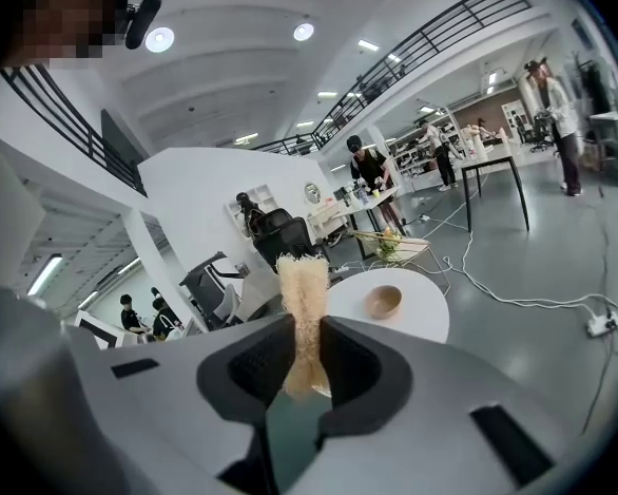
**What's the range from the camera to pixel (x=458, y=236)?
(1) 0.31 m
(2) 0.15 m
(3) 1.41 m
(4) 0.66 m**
(3) 1.41 m

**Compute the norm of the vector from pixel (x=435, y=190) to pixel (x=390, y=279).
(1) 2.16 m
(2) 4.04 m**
(2) 4.04 m

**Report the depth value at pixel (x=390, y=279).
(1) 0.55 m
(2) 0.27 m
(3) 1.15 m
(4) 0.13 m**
(1) 0.55 m

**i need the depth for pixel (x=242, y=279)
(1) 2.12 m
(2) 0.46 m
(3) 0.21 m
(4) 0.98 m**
(1) 2.12 m

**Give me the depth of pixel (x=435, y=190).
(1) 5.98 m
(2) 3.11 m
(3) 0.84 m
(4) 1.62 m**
(2) 3.11 m

